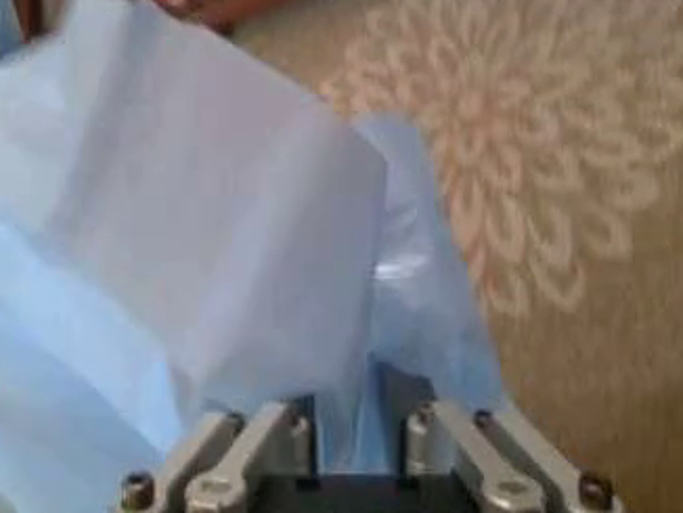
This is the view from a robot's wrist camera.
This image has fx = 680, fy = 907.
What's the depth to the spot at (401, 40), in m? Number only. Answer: 0.862
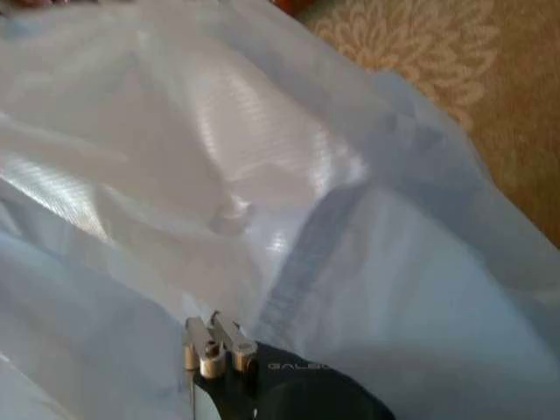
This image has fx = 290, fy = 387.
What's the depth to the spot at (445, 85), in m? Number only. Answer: 0.497
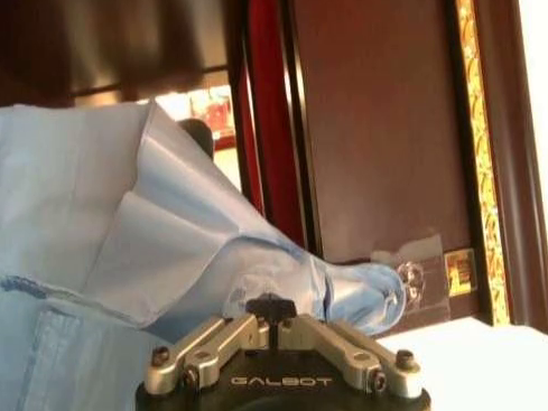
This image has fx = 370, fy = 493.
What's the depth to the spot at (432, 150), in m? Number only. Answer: 0.300
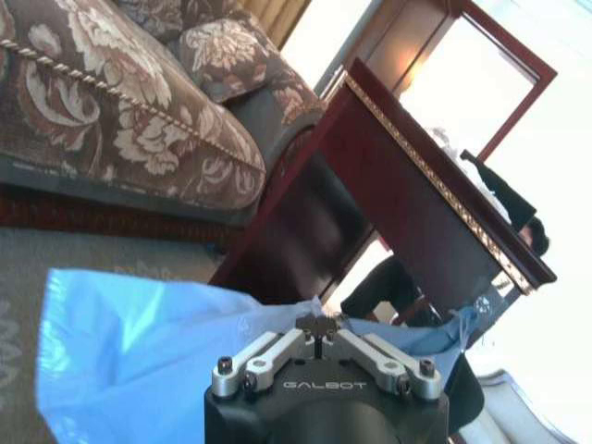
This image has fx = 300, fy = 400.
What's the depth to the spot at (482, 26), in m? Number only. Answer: 2.682
